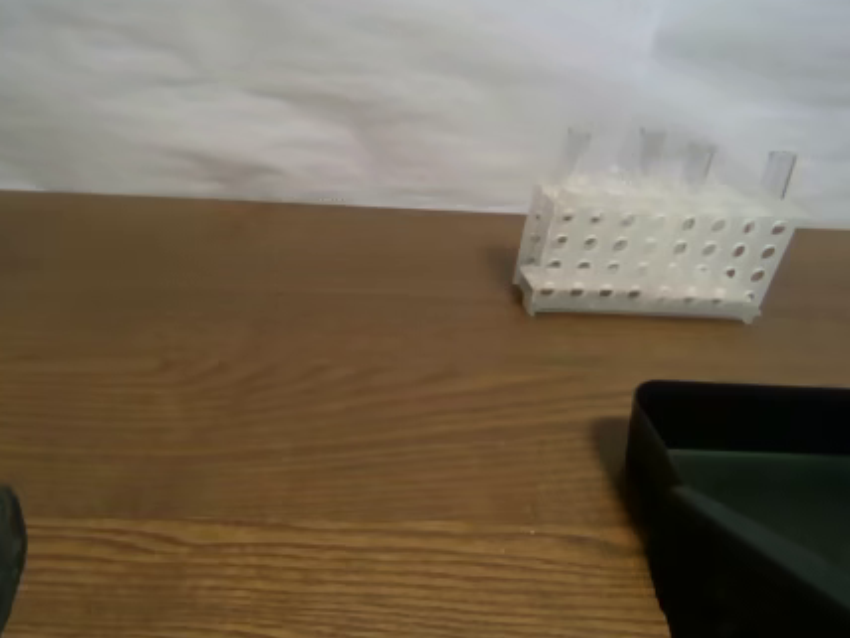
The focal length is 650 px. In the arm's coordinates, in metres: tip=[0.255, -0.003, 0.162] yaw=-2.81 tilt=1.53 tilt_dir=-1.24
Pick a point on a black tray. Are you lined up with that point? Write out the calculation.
Black tray: at (807, 485)
Going straight down, the gripper lands: below the picture
Offset right in the picture ≈ 0.254 m
Offset up in the picture ≈ 0.197 m
Picture right, in the arm's axes = (cos(yaw), sin(yaw)) = (cos(-2.81), sin(-2.81)) = (-0.946, -0.326)
Picture up, in the arm's axes = (-sin(yaw), cos(yaw)) = (0.326, -0.946)
Move = offset right × picture right + offset up × picture up = 0.254 × (-0.946, -0.326) + 0.197 × (0.326, -0.946) = (-0.176, -0.269) m
Goal = tip + move = (0.255, -0.003) + (-0.176, -0.269) = (0.079, -0.272) m
Length of the move = √((-0.176)² + (-0.269)²) = 0.321 m
Lined up (within 0.02 m)? 0.321 ≥ 0.02, so no
